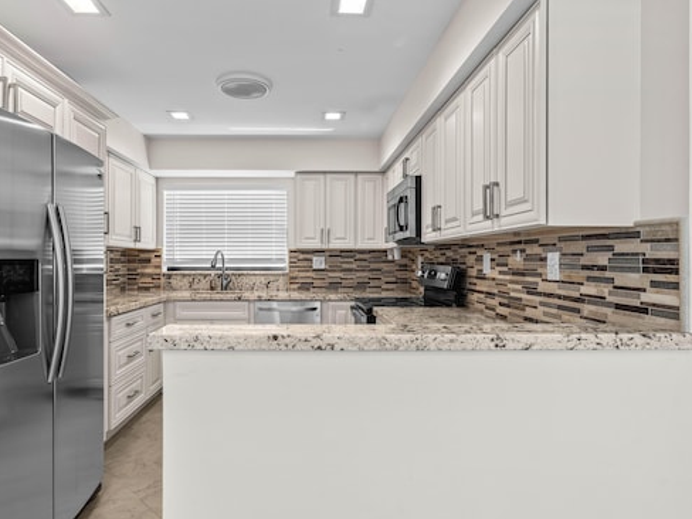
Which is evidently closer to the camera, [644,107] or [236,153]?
[644,107]

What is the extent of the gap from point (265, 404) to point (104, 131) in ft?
8.30

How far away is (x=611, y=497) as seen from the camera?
4.29 ft

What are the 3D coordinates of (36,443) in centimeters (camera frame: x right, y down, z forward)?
(-121, 71, 181)

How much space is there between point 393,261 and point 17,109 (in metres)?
3.61

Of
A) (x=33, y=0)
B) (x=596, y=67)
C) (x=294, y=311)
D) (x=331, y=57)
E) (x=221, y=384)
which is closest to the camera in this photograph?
(x=221, y=384)

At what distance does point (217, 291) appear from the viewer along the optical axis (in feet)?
16.2

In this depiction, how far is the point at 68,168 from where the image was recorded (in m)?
2.04

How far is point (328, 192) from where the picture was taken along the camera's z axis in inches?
186

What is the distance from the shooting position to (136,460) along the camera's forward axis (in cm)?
290

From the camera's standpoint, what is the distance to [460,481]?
4.25 ft

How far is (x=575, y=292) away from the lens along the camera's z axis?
194 cm

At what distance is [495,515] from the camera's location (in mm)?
1300

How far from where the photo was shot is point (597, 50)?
1509 mm

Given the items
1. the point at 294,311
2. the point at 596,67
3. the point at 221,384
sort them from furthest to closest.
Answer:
the point at 294,311, the point at 596,67, the point at 221,384

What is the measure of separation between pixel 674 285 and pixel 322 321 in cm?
332

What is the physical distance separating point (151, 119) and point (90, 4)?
185 centimetres

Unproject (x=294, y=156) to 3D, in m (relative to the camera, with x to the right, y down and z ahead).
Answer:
(-0.52, -1.02, 4.62)

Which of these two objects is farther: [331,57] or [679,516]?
[331,57]

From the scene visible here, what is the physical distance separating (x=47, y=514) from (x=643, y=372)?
222 centimetres

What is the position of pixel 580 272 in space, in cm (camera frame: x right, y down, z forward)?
(93, 5, 189)

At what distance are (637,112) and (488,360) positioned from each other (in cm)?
94

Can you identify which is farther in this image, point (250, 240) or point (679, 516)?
point (250, 240)
